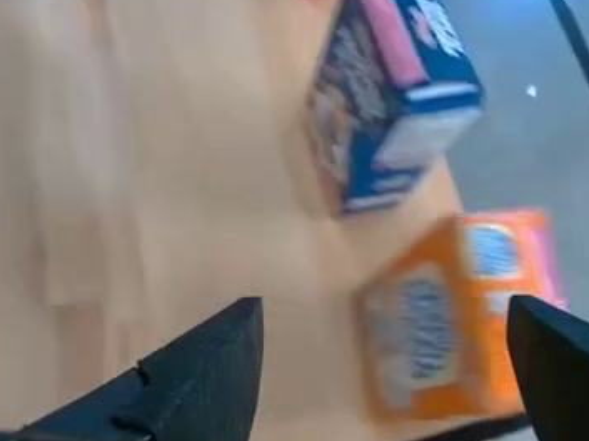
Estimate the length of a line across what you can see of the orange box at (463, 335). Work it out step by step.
Actual size ≈ 7.3 cm
Edge pixels: (451, 215), (471, 413)
Apparent size = √((471 - 451)² + (413 - 215)²) = 199 px
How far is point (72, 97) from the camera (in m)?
0.467
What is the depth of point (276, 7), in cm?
37.1
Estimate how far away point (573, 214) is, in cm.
163.8
